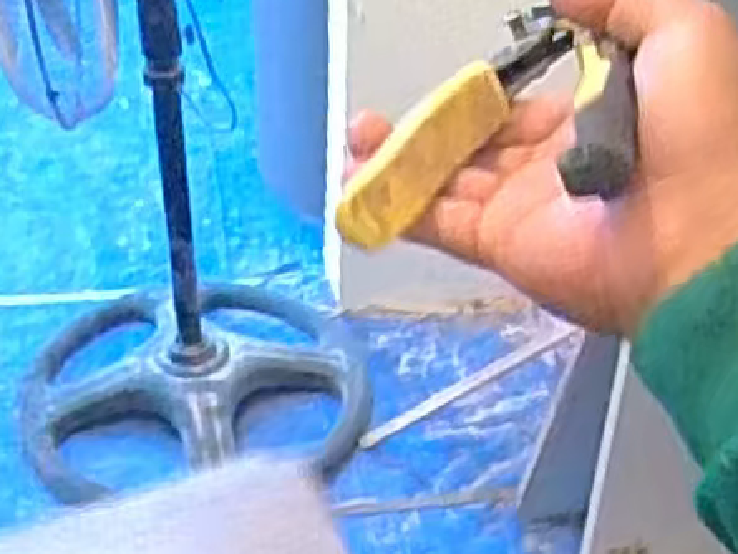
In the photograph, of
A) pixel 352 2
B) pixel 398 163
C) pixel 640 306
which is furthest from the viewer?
pixel 352 2

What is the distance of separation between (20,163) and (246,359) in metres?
0.793

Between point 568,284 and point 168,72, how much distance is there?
1142 millimetres

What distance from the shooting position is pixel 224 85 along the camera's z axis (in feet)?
6.752

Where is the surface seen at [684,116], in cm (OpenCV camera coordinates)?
(9.2, -4.7, 35.4)

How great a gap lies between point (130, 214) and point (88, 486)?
2.084 feet

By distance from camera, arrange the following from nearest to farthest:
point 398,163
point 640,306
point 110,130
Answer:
point 640,306
point 398,163
point 110,130

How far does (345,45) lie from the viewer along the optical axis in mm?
1671

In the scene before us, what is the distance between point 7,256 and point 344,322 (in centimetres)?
57.7

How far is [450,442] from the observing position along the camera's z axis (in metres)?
1.670

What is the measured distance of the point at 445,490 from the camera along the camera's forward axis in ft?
5.237

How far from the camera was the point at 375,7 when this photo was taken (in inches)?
64.15

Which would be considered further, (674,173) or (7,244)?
(7,244)

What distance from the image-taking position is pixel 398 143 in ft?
1.277

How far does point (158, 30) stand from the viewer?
1.379 metres

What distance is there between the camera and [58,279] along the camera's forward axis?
1.967 meters

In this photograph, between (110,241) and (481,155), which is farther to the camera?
(110,241)

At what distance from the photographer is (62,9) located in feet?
4.562

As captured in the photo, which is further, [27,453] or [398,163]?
[27,453]

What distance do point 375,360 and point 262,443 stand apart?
25.7 cm

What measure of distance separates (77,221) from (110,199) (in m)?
0.078

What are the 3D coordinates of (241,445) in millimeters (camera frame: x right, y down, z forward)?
(-173, 228, 1642)

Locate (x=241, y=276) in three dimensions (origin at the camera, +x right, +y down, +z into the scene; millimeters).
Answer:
(-209, -1, 1992)
